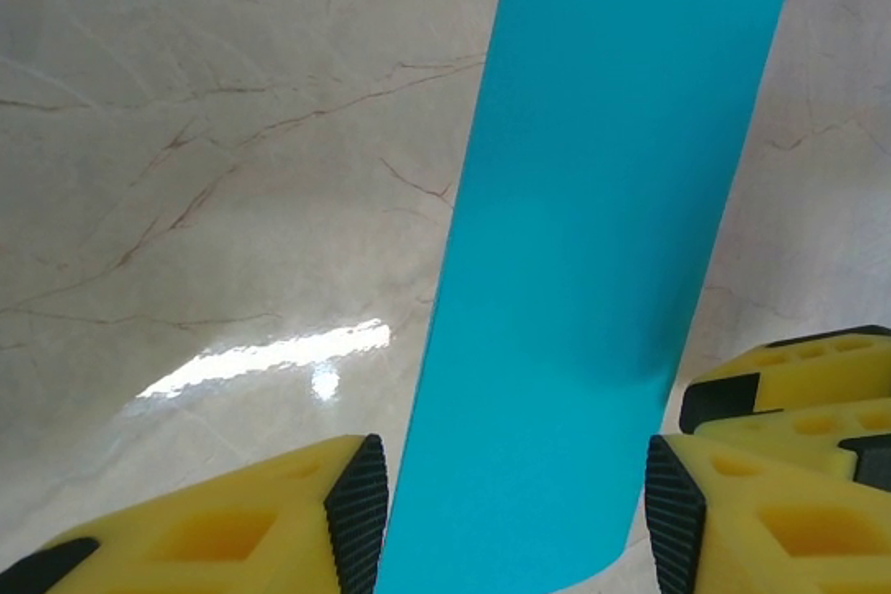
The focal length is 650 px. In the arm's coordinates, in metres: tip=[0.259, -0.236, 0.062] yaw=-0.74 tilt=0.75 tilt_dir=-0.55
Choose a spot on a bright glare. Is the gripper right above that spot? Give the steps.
Bright glare: at (315, 348)
Spot straight below the gripper: (354, 352)
Gap right in the image ≈ -0.007 m
Gap up in the image ≈ 0.003 m
Image right, in the arm's axes = (cos(yaw), sin(yaw)) = (cos(-0.74), sin(-0.74)) = (0.738, -0.674)
Image up, in the arm's axes = (-sin(yaw), cos(yaw)) = (0.674, 0.738)
Move = gap right × image right + gap up × image up = -0.007 × (0.738, -0.674) + 0.003 × (0.674, 0.738) = (-0.003, 0.007) m
Target = tip + move = (0.259, -0.236) + (-0.003, 0.007) = (0.256, -0.229) m
Length of the move = √((-0.003)² + 0.007²) = 0.008 m
Lined up (within 0.02 m)? 0.008 < 0.02, so yes
